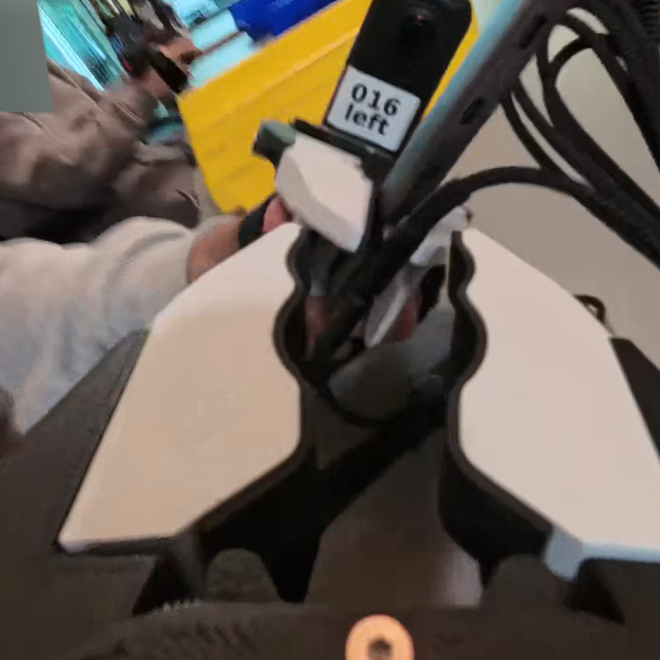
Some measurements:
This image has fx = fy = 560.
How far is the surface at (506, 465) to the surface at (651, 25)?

Best guess: 12.1 cm.

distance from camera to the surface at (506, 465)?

I'd estimate 7.3 cm.

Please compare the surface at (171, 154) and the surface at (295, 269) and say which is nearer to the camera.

The surface at (295, 269), by the look of it.

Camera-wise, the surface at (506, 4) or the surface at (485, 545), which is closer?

Should be the surface at (485, 545).

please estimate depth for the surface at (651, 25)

It's 12.5 cm away.

